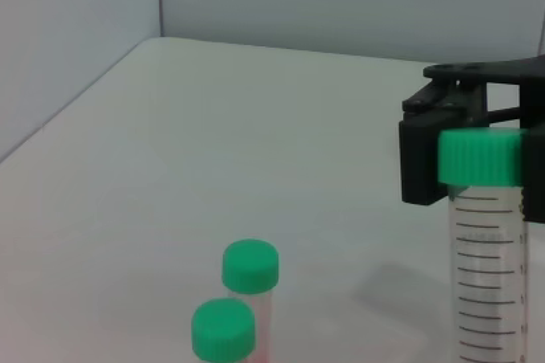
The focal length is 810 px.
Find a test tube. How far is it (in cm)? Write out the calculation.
Location: (222, 323)
Opposite edges: (200, 361), (248, 361)
Size in pixels = 248 - 200 = 48 px
Actual size ≈ 1.5 cm
Distance = focal length * actual size / size in pixels = 810 * 1.5 / 48 = 25.3 cm
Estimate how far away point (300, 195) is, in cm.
55.8
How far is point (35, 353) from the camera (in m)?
0.411
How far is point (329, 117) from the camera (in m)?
0.671
